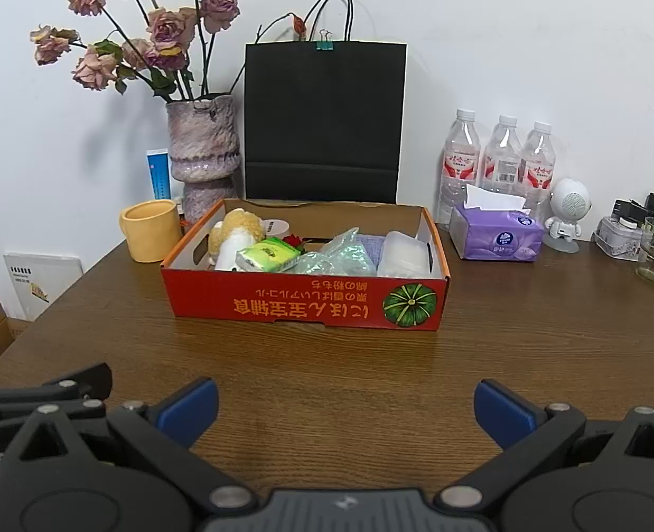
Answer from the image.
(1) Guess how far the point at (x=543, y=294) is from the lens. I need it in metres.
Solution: 0.511
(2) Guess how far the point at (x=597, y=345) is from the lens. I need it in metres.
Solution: 0.405
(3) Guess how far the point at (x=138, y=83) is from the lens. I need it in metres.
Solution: 0.708
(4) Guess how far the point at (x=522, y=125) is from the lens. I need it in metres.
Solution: 0.630
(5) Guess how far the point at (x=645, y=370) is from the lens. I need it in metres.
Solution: 0.355
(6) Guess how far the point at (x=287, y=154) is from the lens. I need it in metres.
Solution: 0.614
